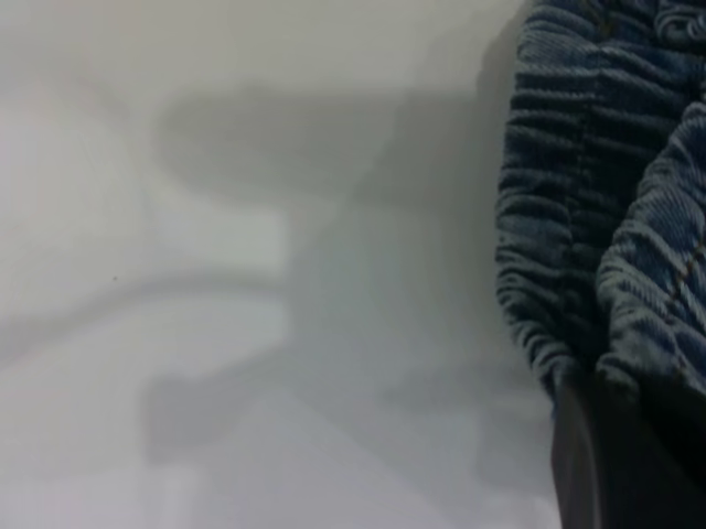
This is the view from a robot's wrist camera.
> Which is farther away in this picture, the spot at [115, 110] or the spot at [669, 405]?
spot at [115, 110]
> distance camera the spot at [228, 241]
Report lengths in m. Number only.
0.183
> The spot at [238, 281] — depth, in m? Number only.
0.183
